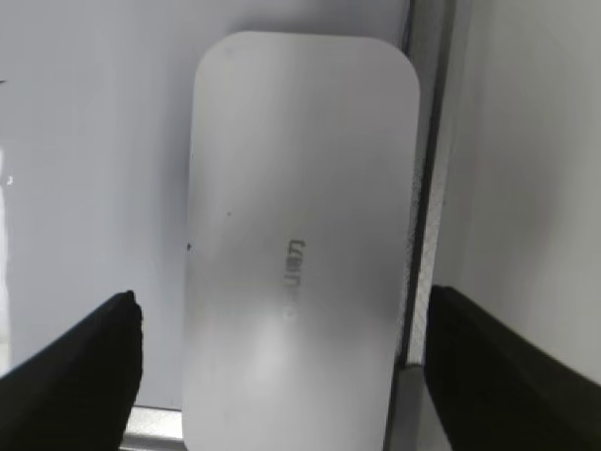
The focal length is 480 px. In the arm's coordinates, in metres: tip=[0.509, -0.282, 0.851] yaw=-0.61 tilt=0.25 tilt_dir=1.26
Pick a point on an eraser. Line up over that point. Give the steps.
Eraser: pixel (299, 248)
Where the gripper would land: (284, 298)
Gap right in the image ≈ 0.003 m
Gap up in the image ≈ 0.014 m
Image right, in the arm's axes = (cos(yaw), sin(yaw)) = (cos(-0.61), sin(-0.61)) = (0.820, -0.573)
Image up, in the arm's axes = (-sin(yaw), cos(yaw)) = (0.573, 0.820)
Move = gap right · image right + gap up · image up = 0.003 · (0.820, -0.573) + 0.014 · (0.573, 0.820) = (0.010, 0.010) m
Goal = tip + move = (0.509, -0.282) + (0.010, 0.010) = (0.519, -0.272) m
Distance to move = √(0.010² + 0.010²) = 0.014 m
Lined up to begin with (within 0.02 m)? 0.014 < 0.02, so yes
